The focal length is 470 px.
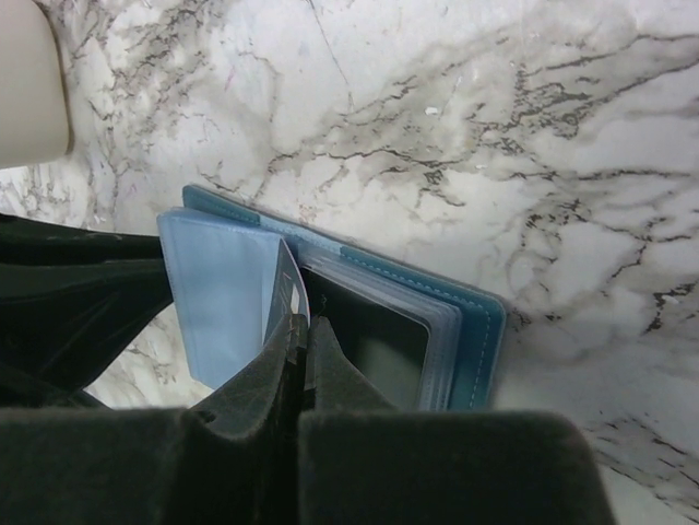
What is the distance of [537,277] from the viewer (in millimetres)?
125

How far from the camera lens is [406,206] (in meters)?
0.145

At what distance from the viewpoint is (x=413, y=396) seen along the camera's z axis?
0.156m

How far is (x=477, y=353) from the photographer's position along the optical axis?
0.462ft

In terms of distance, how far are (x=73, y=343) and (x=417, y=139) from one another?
0.560 feet

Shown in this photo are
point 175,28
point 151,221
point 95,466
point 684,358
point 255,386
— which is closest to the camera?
point 95,466

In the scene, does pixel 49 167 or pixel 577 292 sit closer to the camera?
pixel 577 292

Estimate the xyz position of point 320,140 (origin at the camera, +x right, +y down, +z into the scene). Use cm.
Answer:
(-1.0, -4.1, 16.0)

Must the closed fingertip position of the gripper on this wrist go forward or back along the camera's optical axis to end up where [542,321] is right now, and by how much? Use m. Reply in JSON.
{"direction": "back", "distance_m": 0.021}

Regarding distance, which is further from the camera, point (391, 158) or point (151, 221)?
point (151, 221)

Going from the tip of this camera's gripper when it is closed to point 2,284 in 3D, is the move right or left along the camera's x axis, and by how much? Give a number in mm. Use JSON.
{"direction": "left", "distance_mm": 113}

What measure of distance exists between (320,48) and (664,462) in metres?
0.147

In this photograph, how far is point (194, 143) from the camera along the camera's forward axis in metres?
0.209

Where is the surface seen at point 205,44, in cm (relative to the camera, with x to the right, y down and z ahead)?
(-5.7, -8.6, 18.5)

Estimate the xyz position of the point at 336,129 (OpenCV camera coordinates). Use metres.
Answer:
(-0.004, -0.043, 0.154)

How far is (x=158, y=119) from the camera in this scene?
0.223m

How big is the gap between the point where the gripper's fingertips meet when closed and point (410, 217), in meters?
0.046

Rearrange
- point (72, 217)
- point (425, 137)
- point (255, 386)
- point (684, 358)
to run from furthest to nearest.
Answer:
point (72, 217), point (425, 137), point (684, 358), point (255, 386)

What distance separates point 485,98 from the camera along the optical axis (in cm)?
12.0

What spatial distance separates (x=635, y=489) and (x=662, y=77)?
0.100 m

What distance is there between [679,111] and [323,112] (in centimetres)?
9.7

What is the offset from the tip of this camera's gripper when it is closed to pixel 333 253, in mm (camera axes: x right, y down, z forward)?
(7, -23, 20)

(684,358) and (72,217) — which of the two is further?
(72,217)

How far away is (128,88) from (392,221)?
0.168 meters

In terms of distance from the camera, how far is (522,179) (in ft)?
0.394

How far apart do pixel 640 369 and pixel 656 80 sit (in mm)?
65

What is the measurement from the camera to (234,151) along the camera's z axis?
0.192 metres
